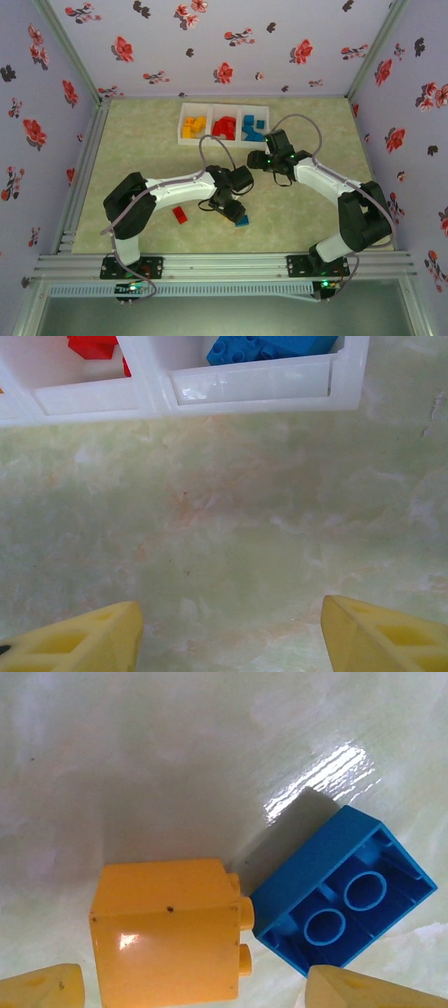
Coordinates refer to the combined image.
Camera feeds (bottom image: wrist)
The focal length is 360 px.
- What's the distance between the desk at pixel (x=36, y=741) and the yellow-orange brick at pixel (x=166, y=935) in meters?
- 0.066m
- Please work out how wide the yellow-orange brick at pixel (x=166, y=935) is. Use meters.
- 0.043m
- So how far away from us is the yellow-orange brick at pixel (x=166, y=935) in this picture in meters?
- 0.092m
